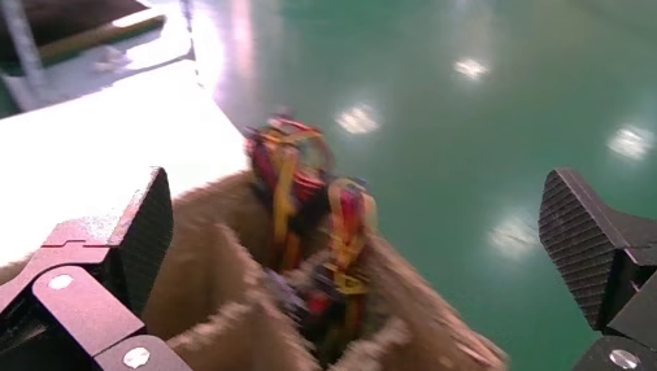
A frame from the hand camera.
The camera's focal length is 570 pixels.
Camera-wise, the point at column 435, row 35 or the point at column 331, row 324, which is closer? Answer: The point at column 331, row 324.
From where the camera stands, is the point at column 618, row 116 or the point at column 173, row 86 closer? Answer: The point at column 173, row 86.
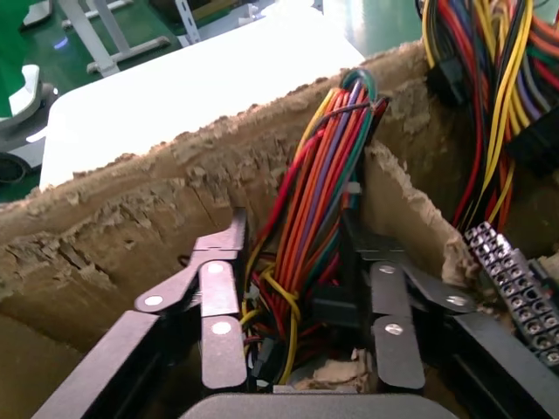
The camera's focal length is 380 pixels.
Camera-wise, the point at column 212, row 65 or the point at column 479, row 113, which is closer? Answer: The point at column 479, row 113.
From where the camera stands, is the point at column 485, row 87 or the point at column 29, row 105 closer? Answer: The point at column 485, row 87.
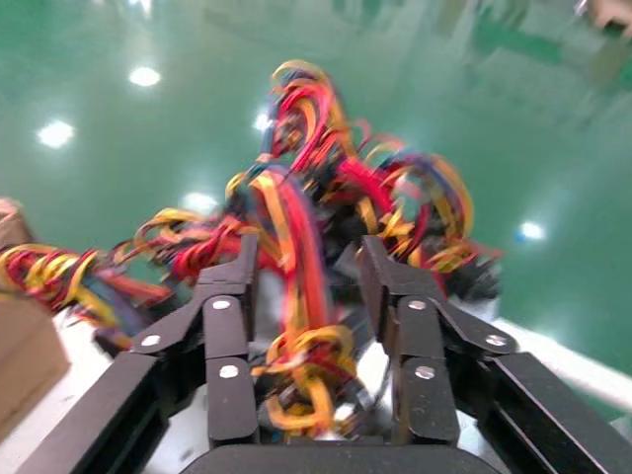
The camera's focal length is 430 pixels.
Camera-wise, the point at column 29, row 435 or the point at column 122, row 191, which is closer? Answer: The point at column 29, row 435.
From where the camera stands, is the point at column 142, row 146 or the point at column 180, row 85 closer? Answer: The point at column 142, row 146.
